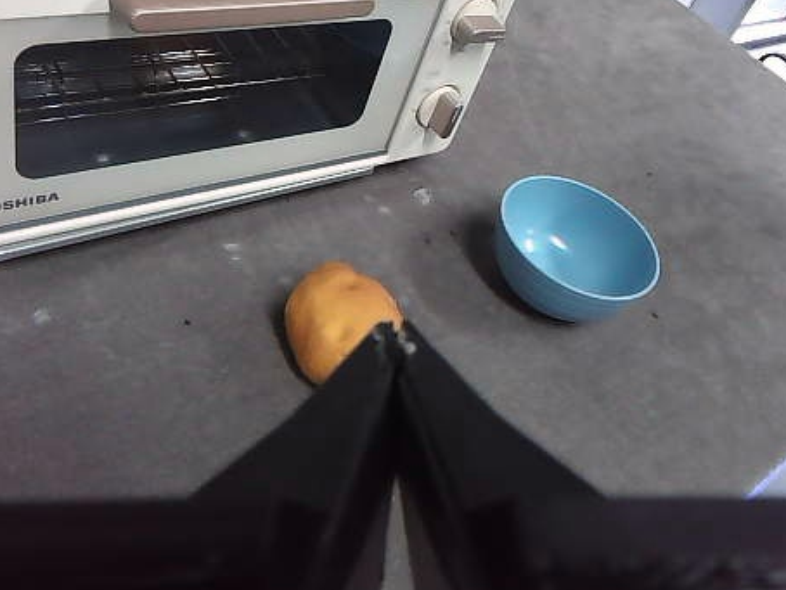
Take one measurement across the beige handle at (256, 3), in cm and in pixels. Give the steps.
Real span ≈ 13.5 cm
Edges: (111, 8), (373, 0)
Span in pixels = sqrt((373 - 111)^2 + (8 - 0)^2) = 262 px
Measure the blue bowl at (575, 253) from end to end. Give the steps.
Real span ≈ 11.3 cm
Edges: (499, 216), (648, 290)
Span in pixels = sqrt((648 - 499)^2 + (290 - 216)^2) = 166 px
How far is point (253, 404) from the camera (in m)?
0.449
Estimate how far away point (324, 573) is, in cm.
7.2
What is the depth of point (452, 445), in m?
0.088
